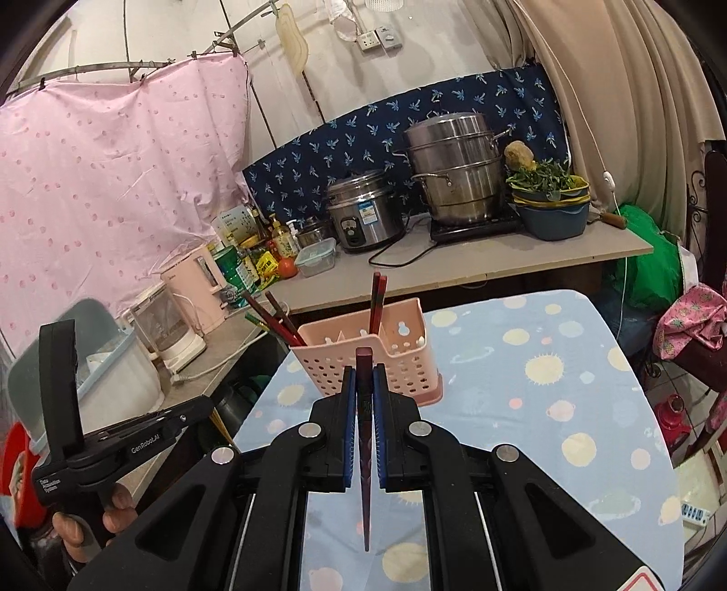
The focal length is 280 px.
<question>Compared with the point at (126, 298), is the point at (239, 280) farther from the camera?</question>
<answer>Yep.</answer>
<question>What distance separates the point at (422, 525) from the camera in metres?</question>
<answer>About 0.235 m.</answer>
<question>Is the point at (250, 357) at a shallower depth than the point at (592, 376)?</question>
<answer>Nope.</answer>
